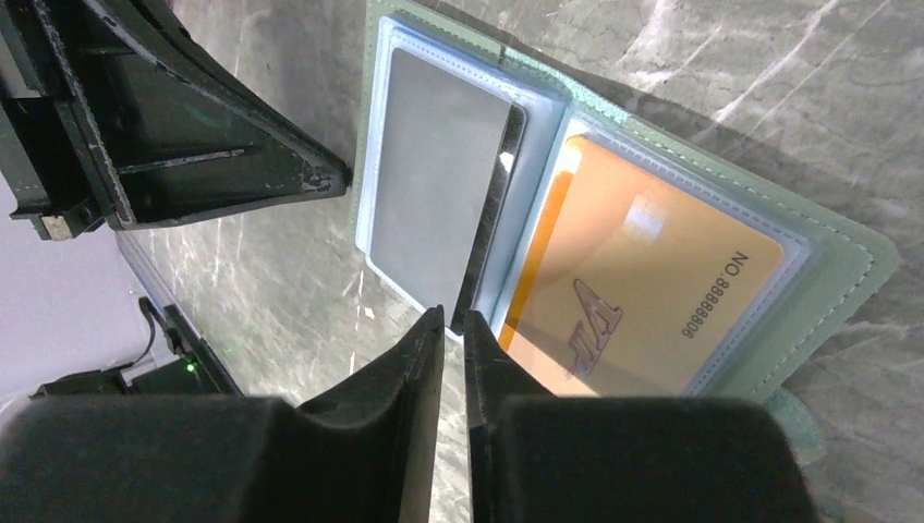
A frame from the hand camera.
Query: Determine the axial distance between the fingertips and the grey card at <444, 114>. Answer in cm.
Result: 4 centimetres.
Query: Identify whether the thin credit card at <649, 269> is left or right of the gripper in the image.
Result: Right.
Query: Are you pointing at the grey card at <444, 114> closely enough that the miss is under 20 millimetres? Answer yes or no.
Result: No.
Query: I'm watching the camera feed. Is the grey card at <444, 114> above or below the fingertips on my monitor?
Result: Above.
